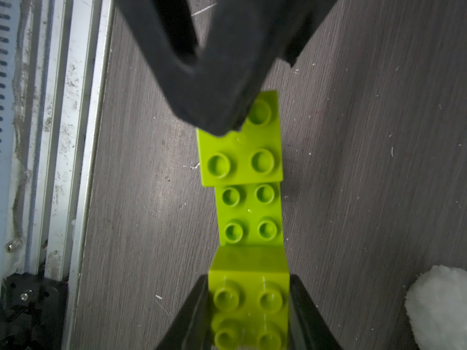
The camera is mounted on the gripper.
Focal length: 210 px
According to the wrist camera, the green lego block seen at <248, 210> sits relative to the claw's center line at 2.8 cm up.
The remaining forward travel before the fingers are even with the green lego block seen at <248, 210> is 1.4 cm.
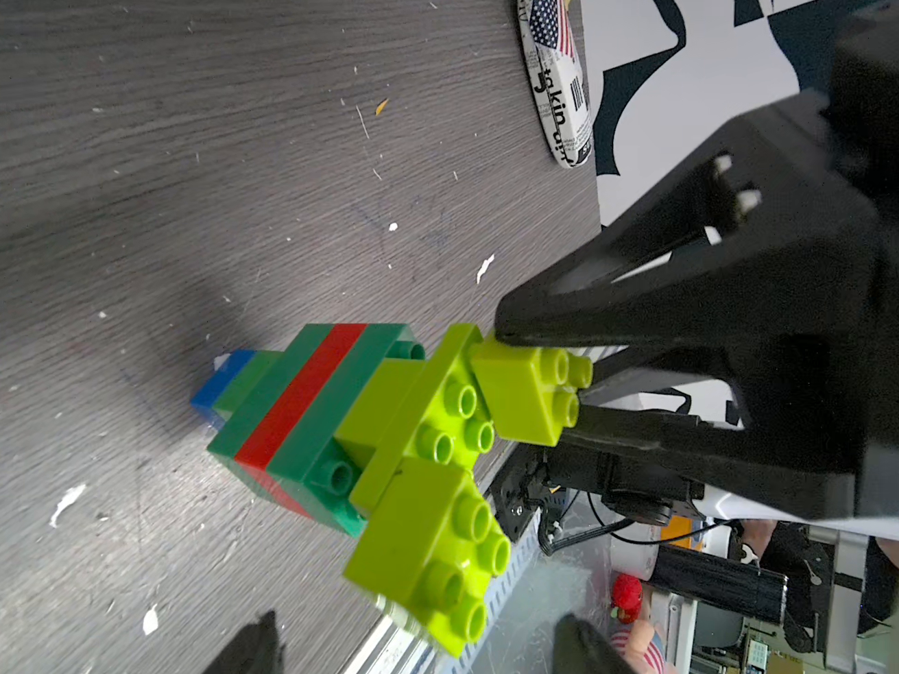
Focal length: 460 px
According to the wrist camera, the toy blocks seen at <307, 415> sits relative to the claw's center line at 1.4 cm up.
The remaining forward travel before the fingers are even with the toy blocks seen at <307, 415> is 6.8 cm.
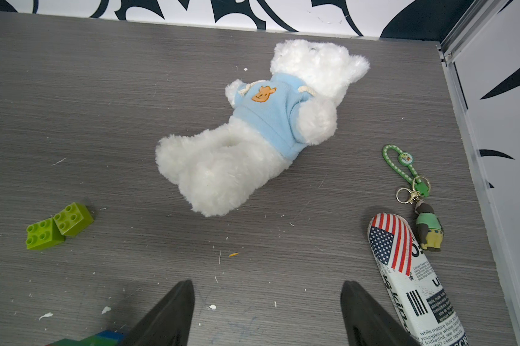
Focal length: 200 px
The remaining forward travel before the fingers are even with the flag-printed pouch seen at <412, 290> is 9.6 cm.
